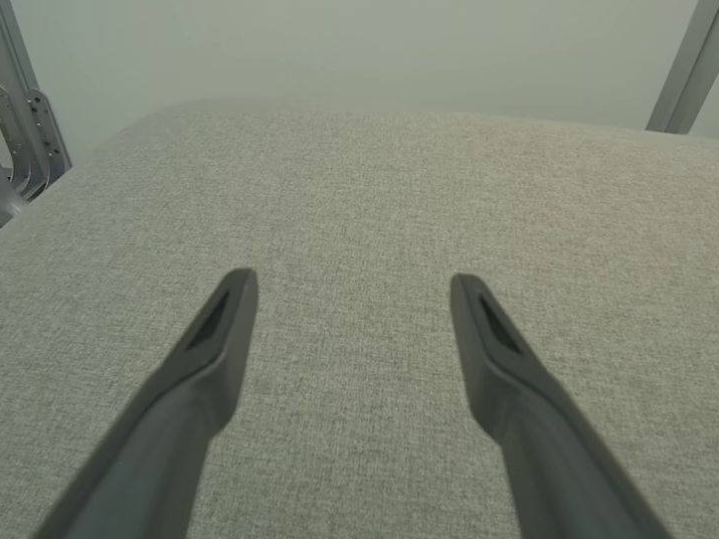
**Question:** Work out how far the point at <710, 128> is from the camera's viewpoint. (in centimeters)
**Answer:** About 70 centimeters.

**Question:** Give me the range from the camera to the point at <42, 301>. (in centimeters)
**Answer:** It's 23 centimeters away.

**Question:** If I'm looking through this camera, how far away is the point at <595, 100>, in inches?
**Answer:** That's 27 inches.

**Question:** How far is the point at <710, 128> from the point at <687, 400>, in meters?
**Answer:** Estimated: 0.66 meters.

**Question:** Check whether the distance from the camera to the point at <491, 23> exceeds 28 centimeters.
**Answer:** yes

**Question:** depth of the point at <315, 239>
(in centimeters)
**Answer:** 27 centimeters or so.

